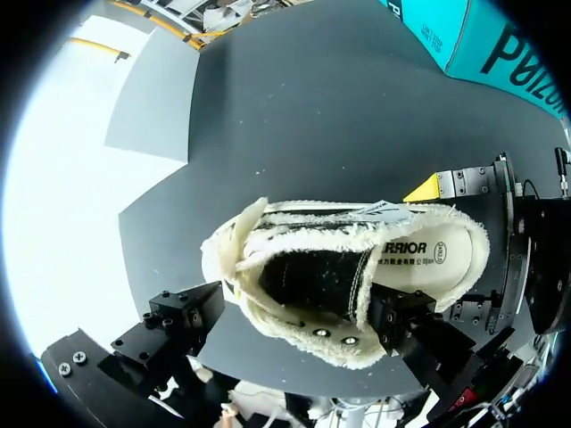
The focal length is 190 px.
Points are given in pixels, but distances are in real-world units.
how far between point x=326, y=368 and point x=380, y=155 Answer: Approx. 0.252 m.
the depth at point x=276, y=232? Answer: Approx. 0.105 m.
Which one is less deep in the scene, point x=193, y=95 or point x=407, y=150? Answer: Point x=407, y=150.
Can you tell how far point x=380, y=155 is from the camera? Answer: Approx. 0.157 m.
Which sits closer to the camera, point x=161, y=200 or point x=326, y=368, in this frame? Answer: Point x=326, y=368.
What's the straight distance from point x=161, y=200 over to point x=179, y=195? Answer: Approx. 0.059 m.
